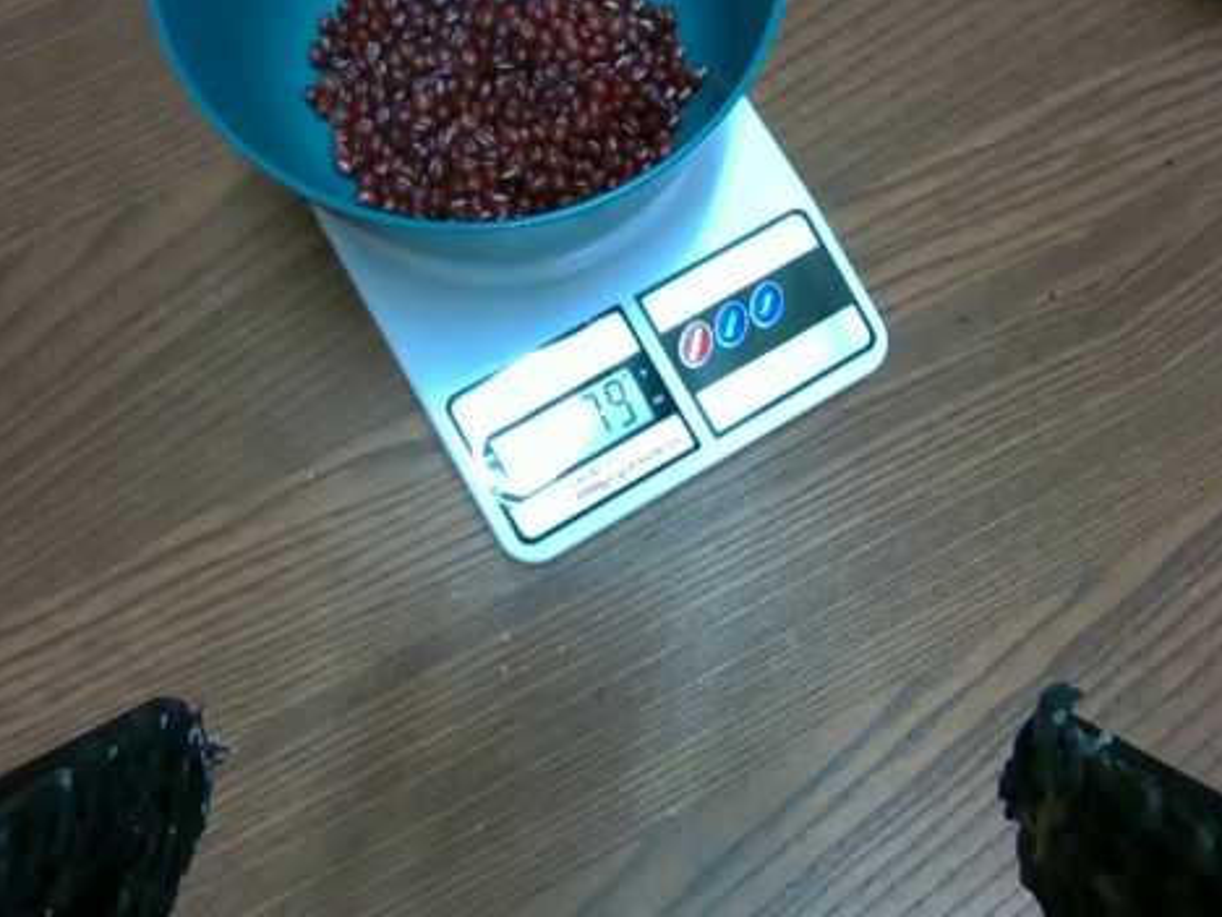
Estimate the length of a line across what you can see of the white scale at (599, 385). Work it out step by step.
Actual size ≈ 15.1 cm
Edges: (419, 394), (800, 182)
Size in the image = √((800 − 419)² + (394 − 182)²) = 436 px
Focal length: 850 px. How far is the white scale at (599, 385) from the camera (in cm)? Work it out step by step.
Depth = focal length × actual size ÷ size in the image = 850 × 15.1 ÷ 436 = 29.4 cm
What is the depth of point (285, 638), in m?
0.287
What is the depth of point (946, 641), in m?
0.295
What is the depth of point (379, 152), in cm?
26.9
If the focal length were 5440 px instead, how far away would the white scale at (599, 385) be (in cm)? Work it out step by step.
Depth = focal length × actual size ÷ size in the image = 5440 × 15.1 ÷ 436 = 188.4 cm
